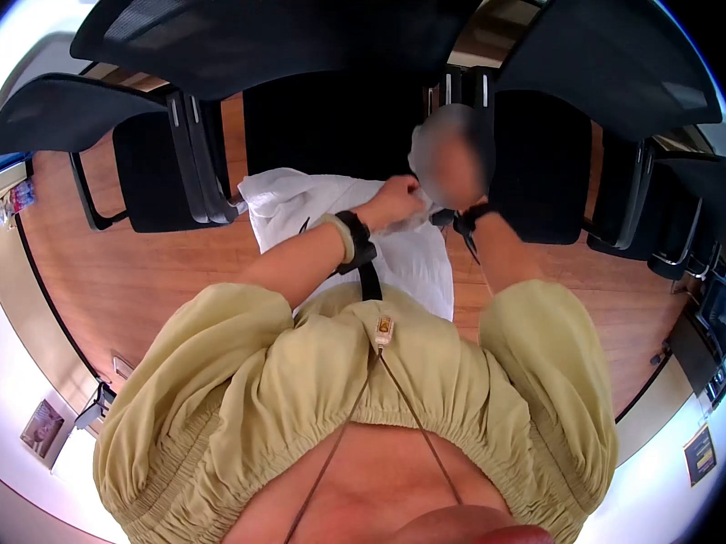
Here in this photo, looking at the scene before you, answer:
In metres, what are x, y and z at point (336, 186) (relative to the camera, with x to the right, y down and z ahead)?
(-0.066, -0.216, 0.681)

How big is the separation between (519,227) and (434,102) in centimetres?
39.4

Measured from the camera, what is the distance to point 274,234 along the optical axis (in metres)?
0.740

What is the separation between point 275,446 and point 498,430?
14.3 centimetres

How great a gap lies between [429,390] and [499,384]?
0.191 feet

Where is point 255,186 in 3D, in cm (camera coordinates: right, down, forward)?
(-28.7, -23.6, 69.2)

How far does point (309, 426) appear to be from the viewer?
0.499ft

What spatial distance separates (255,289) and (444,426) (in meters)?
0.202

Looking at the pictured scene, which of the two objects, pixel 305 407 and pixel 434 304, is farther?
pixel 434 304

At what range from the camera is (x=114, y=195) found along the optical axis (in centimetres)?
111.5

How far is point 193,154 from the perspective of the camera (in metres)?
0.498

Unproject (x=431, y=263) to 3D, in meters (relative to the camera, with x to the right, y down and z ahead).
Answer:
(0.162, -0.021, 0.643)

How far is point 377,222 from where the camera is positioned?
0.393 meters

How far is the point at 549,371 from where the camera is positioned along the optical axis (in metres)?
0.172

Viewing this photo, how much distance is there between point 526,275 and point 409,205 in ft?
0.663

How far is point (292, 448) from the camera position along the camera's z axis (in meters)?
0.137

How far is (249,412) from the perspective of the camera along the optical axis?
0.484ft

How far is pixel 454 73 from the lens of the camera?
397 mm

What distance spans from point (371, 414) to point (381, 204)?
0.966 ft
